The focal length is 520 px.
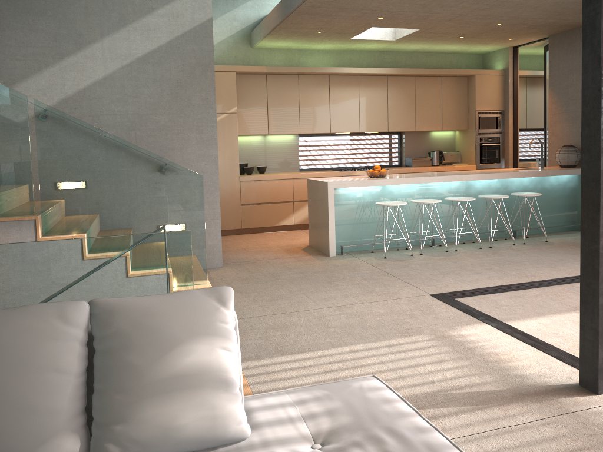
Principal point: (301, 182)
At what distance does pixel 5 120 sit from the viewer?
13.0 ft

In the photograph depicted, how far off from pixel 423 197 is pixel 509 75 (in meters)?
3.75

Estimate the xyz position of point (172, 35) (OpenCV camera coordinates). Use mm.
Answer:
(-1381, -1575, 5560)

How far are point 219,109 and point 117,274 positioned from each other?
226 inches

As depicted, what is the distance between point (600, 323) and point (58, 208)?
3.79 metres

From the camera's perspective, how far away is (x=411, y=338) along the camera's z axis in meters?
3.57

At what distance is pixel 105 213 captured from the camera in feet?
13.8

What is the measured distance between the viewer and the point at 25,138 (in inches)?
158

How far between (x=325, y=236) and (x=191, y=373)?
4753 millimetres

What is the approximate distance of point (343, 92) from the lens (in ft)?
28.2

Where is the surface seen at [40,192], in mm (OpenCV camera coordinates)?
(-2041, 77, 4067)

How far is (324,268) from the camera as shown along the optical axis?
568cm

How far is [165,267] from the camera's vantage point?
2.31 metres

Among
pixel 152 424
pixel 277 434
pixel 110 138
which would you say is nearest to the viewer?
pixel 152 424

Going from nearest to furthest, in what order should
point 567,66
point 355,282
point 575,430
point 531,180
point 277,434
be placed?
point 277,434 → point 575,430 → point 355,282 → point 531,180 → point 567,66

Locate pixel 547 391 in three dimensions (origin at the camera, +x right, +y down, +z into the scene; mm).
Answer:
(1304, 1111, 2760)

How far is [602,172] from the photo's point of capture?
2625mm

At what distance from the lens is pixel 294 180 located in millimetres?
8187

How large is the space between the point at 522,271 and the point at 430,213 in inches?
66.3

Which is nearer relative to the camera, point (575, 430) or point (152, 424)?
point (152, 424)

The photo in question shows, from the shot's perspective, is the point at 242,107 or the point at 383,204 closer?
the point at 383,204

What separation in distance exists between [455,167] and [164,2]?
5.66 metres

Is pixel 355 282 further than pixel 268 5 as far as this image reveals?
No
